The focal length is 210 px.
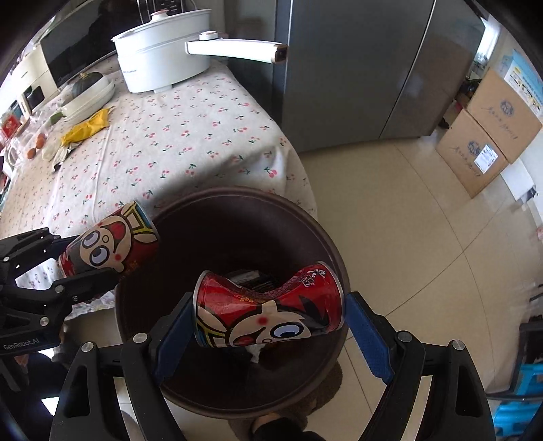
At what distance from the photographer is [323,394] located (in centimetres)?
34.2

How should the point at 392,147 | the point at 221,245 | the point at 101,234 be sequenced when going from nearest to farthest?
the point at 101,234 → the point at 221,245 → the point at 392,147

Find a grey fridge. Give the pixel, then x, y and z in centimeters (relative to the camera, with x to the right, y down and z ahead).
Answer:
(356, 68), at (20.1, -40.9, 34.7)

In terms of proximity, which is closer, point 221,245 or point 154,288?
point 154,288

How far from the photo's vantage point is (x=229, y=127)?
0.249 meters

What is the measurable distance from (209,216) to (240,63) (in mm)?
600

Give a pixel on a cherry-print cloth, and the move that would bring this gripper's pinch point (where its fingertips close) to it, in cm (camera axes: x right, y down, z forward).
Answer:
[163, 136], offset (-15.8, -18.3, 11.5)

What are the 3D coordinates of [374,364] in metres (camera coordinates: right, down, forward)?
(0.043, 0.054, 0.070)

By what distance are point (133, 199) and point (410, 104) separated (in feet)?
2.751

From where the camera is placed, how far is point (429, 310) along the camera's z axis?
0.460m

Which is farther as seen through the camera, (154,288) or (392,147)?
(392,147)

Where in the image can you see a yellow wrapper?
(88, 129)

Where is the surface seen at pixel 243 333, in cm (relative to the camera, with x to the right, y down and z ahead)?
(-1.6, 5.0, 10.2)

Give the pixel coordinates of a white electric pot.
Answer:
(163, 48)

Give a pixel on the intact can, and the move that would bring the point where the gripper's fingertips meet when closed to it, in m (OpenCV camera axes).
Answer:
(112, 241), offset (-0.115, -0.035, -0.012)

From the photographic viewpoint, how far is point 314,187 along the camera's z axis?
584 millimetres

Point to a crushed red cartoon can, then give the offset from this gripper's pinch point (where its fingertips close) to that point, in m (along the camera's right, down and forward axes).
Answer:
(268, 312), offset (-0.003, 0.001, -0.026)

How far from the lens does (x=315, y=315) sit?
10.6cm

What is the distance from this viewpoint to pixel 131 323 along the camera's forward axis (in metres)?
0.184

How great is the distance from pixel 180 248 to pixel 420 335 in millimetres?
624

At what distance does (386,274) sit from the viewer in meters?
0.498

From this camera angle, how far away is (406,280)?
49.3 cm

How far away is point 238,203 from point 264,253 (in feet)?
0.447
